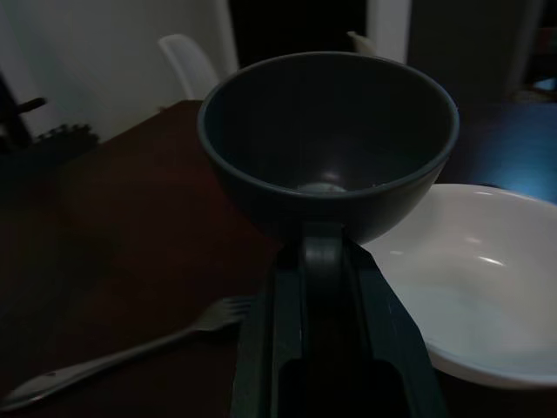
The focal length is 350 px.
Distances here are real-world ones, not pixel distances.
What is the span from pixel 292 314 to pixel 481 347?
0.519ft

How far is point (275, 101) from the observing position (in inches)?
6.21

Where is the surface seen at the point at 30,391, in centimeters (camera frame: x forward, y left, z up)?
(19.5, 13.4, -10.0)

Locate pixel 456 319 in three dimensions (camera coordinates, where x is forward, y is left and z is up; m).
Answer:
(0.200, -0.099, -0.063)

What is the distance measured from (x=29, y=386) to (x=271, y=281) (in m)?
0.193

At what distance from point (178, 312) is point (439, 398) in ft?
0.648

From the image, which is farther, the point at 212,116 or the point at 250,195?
the point at 212,116

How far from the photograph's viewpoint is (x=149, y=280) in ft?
0.865

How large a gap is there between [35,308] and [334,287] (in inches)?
9.95

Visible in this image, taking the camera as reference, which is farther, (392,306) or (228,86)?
(228,86)

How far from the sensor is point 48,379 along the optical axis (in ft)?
0.658

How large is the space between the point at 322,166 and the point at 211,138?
66 mm

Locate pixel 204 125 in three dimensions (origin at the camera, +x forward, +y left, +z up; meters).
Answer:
(0.121, 0.025, 0.027)

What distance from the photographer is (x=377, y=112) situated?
6.09 inches

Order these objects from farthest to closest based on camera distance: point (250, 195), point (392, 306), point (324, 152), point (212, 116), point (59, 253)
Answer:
point (59, 253) → point (324, 152) → point (212, 116) → point (250, 195) → point (392, 306)

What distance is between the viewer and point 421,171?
0.321ft

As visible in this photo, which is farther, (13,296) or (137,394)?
(13,296)

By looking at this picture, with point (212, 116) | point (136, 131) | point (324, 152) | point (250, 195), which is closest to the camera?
point (250, 195)

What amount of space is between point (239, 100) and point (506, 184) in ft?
0.904

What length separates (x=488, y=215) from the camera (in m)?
0.224

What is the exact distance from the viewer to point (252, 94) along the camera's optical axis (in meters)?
0.150

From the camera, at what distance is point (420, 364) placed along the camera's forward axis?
0.215 ft

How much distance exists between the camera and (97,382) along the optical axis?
19.7cm
